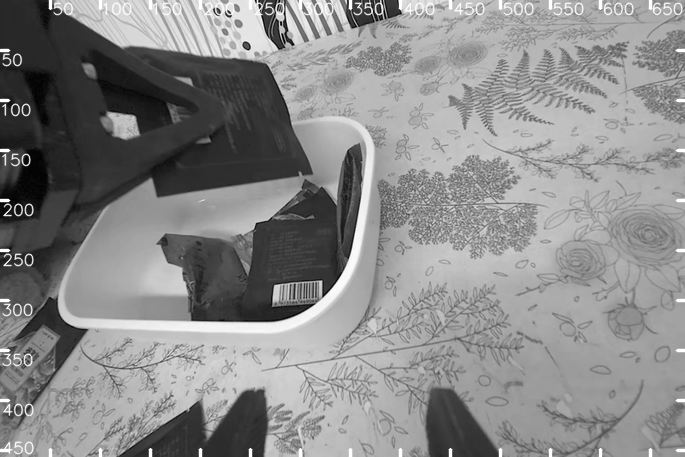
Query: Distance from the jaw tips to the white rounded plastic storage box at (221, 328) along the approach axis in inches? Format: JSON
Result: {"value_in": 3.8}
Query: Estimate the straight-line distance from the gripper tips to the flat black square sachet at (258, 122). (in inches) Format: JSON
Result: {"value_in": 6.4}
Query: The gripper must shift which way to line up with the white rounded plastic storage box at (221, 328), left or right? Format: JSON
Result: {"value": "left"}
